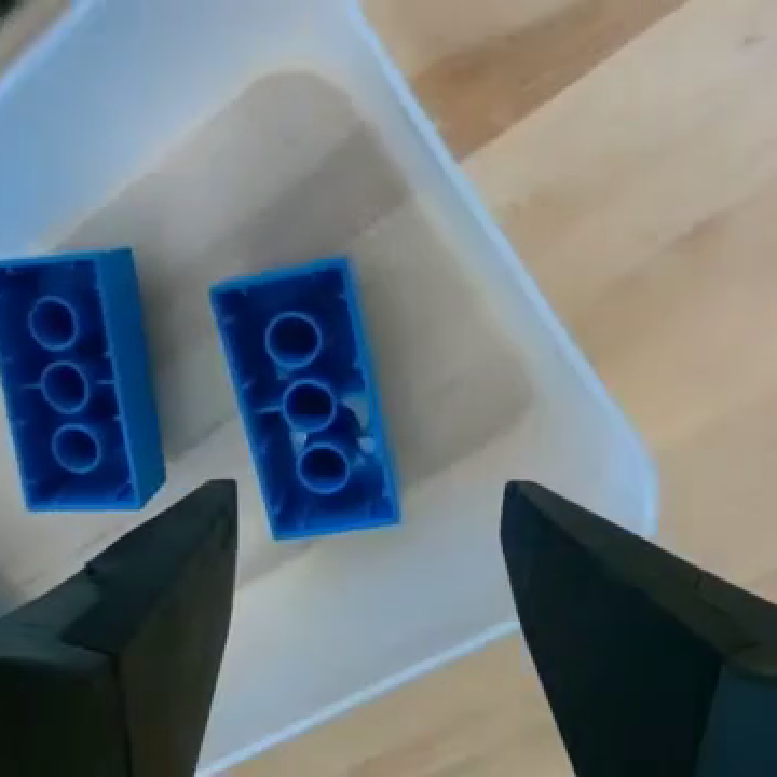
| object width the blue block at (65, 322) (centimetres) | 3.5 |
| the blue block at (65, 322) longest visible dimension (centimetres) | 6.3 |
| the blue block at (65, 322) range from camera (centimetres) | 17.4 |
